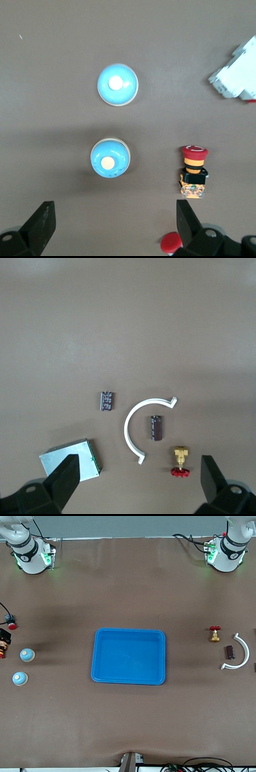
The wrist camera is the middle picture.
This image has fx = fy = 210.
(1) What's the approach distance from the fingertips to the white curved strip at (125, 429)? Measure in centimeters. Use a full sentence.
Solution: Moving straight along its axis, the tool tip reaches the level of the white curved strip at (125, 429) after 36.6 cm.
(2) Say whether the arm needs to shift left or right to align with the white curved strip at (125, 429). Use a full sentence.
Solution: Horizontally, the white curved strip at (125, 429) is offset from the gripper to the left.
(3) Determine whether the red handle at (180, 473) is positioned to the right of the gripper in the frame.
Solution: yes
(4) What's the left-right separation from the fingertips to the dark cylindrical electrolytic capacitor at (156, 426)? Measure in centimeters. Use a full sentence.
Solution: In the left-right direction, the dark cylindrical electrolytic capacitor at (156, 426) is displaced from the claw by 2.0 cm to the right.
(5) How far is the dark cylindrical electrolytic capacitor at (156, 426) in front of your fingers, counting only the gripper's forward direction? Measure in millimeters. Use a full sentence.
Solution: Only counting the approach direction, the dark cylindrical electrolytic capacitor at (156, 426) is forward of the fingertip plane by 363 mm.
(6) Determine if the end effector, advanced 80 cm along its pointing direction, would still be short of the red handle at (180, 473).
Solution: no
